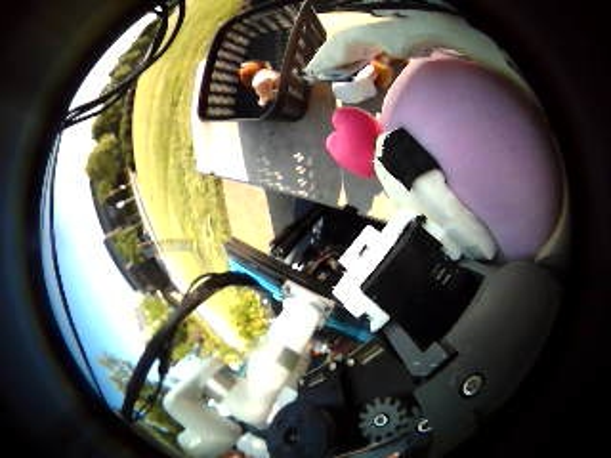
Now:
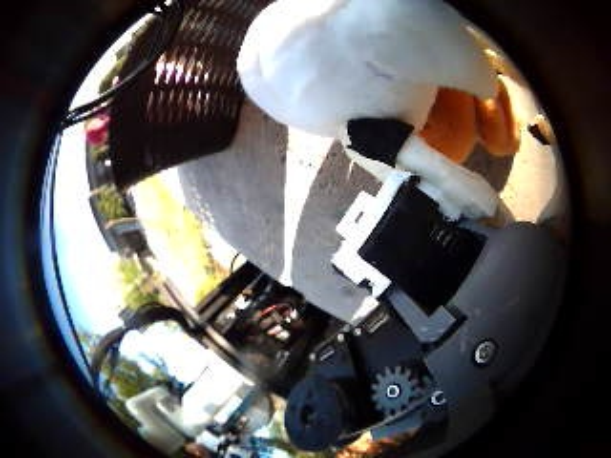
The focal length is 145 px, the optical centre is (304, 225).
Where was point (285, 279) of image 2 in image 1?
[343, 198]
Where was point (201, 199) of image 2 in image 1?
[270, 163]
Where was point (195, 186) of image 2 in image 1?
[265, 155]
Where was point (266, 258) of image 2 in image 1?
[327, 185]
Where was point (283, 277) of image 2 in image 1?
[341, 197]
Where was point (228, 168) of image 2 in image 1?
[300, 130]
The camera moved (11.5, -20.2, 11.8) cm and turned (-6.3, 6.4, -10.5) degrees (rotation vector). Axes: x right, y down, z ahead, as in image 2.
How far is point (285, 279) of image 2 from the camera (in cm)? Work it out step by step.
Match in image 1: (343, 198)
Lens distortion: small
With the camera's turn undone = (343, 198) rotated by (6.3, -6.4, 10.5) degrees = (333, 188)
Disparity in y = 188 − 279 = -91 px
Pixels from centre = 188 − 225 = -37 px
Depth = (focal length × move down − pixels from centre × move ahead) / disparity = (145 × (-20.2) − (-37) × 11.8) / (-91) = (-2929 − (-436.6)) / (-91) = -2492.4 / (-91) = 27.4 cm
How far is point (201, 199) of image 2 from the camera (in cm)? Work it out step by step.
Match in image 1: (270, 163)
Lens distortion: too large to triangulate
Depth ≈ 27.3 cm
